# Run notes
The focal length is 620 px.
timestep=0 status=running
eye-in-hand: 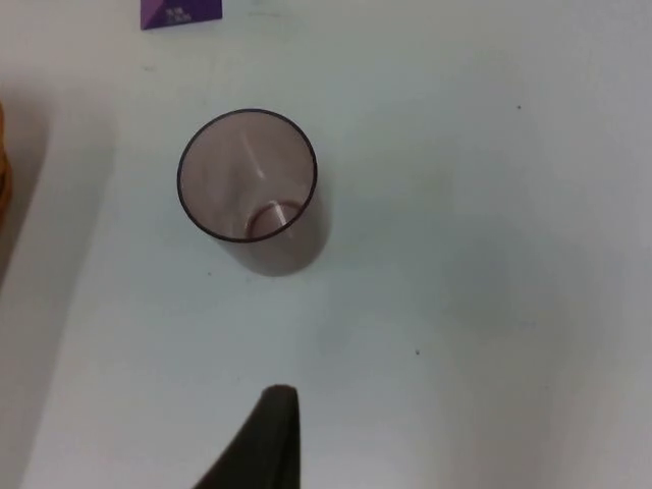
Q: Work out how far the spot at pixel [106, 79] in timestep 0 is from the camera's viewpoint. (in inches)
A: 17.3
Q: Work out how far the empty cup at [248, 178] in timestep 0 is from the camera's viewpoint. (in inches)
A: 14.5
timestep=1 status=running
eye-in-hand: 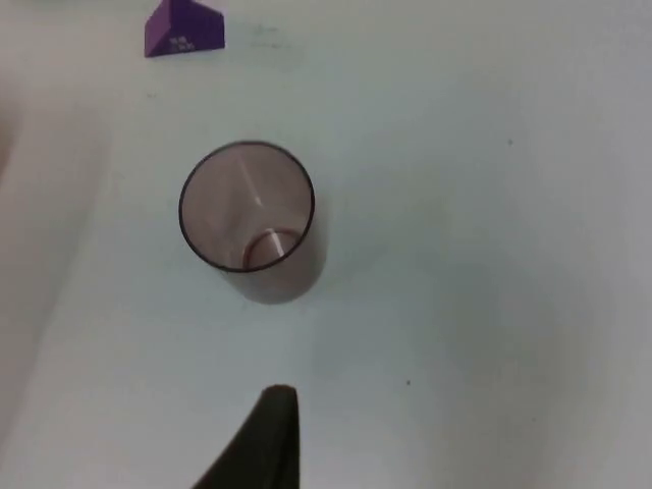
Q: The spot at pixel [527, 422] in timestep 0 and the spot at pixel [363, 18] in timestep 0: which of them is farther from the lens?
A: spot at pixel [363, 18] in timestep 0
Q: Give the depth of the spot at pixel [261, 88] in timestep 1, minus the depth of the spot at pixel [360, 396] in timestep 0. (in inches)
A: 3.2
